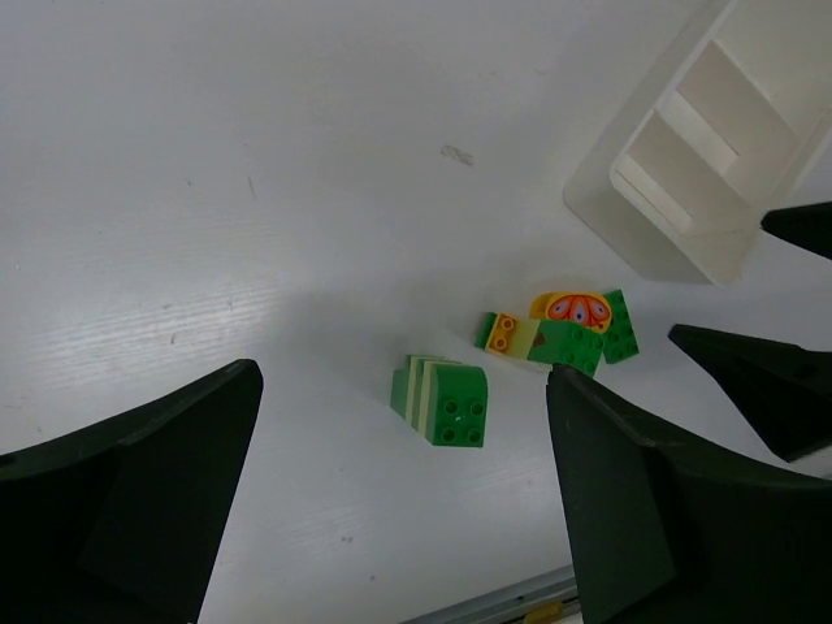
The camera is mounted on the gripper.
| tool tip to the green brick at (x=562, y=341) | 207mm. |
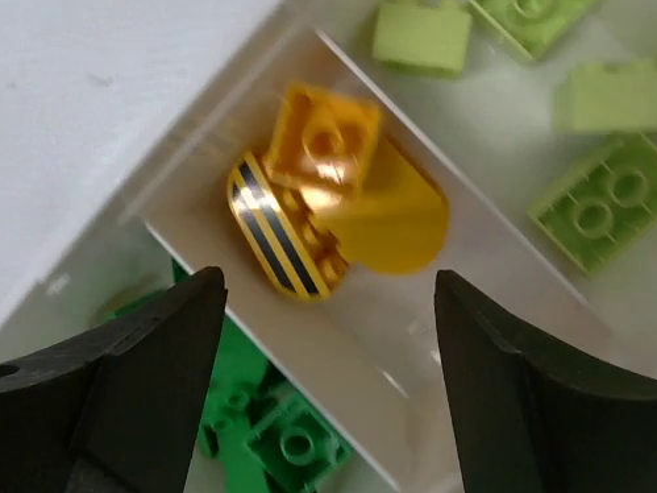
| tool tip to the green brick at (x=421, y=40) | 89mm. |
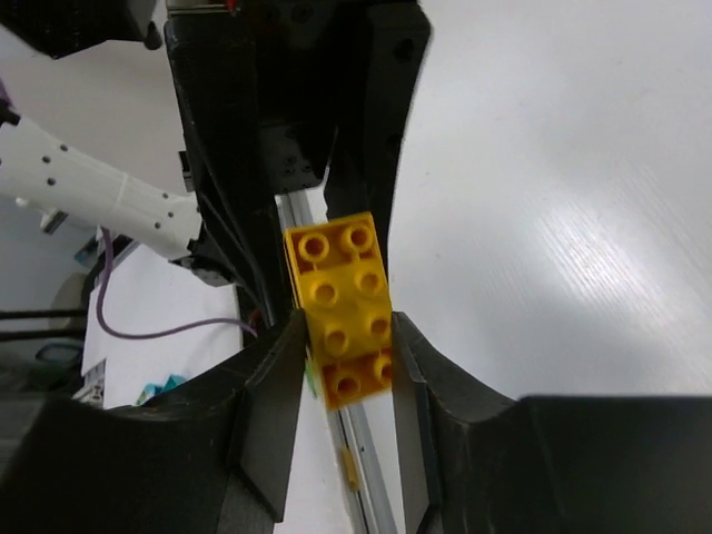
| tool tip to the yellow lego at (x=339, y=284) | 13mm. |
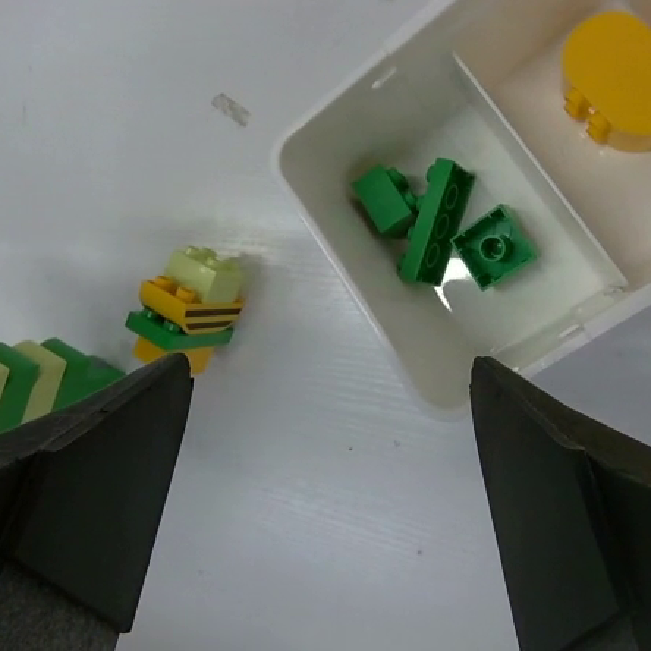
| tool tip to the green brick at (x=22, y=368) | 232mm. |
